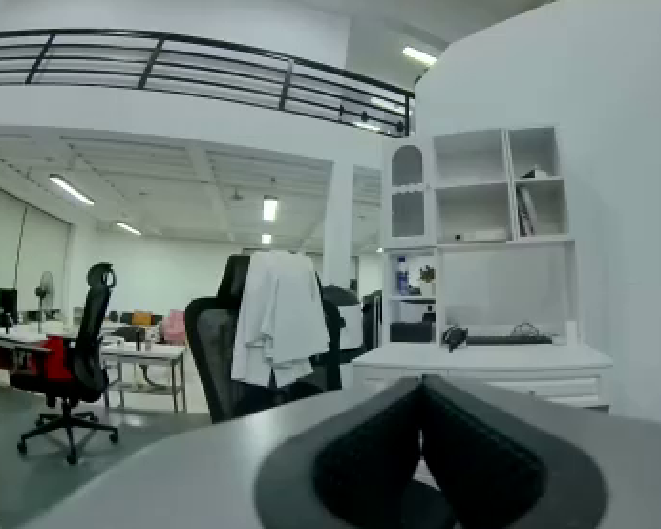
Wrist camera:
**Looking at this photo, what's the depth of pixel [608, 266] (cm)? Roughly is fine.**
103 centimetres

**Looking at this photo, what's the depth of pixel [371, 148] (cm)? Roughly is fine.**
309 centimetres

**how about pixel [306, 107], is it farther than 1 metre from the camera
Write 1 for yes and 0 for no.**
1

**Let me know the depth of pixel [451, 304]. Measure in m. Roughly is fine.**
2.33 metres

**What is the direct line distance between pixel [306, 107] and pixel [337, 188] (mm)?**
1145 millimetres

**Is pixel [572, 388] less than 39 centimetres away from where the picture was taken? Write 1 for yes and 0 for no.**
0

